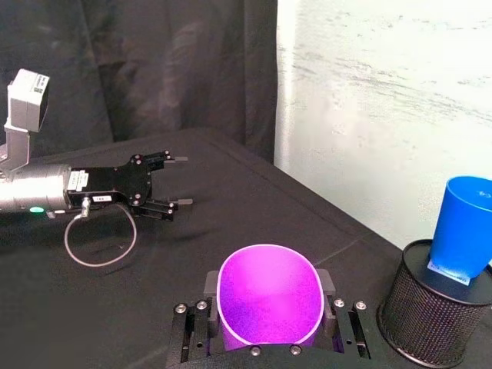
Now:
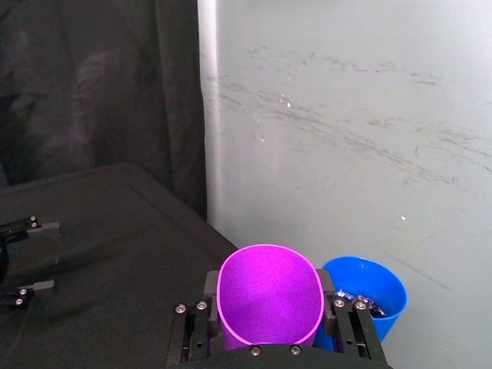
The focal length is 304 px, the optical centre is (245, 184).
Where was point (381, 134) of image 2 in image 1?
[473, 94]
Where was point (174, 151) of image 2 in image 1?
[249, 118]
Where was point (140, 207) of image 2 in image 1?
[228, 162]
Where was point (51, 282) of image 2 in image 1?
[190, 199]
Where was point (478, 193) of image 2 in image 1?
out of view
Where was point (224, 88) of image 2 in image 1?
[298, 58]
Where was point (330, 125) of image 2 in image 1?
[413, 88]
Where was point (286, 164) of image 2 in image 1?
[361, 130]
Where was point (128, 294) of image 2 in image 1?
[234, 226]
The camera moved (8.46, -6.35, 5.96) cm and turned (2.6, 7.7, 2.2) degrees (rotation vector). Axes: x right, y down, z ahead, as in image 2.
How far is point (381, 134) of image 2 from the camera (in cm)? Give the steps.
Match in image 1: (473, 94)
Lens distortion: small
Corrected for the turn = (473, 94) rotated by (-2.6, -7.7, -2.2) degrees = (410, 108)
Disparity in x = 410 - 381 = 29 px
Pixels from centre = 410 - 245 = 165 px
Depth = (focal length × move right - pixels from centre × move ahead) / disparity = (304 × 8.46 - 165 × 5.96) / 29 = (2571.84 - 983.4) / 29 = 1588.44 / 29 = 54.8 cm
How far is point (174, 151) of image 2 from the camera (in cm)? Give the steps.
Match in image 1: (249, 118)
Lens distortion: small
Corrected for the turn = (249, 118) rotated by (-2.6, -7.7, -2.2) degrees = (206, 133)
Disparity in x = 206 - 174 = 32 px
Pixels from centre = 206 - 245 = -39 px
Depth = (focal length × move right - pixels from centre × move ahead) / disparity = (304 × 8.46 - (-39) × 5.96) / 32 = (2571.84 - (-232.44)) / 32 = 2804.28 / 32 = 87.6 cm
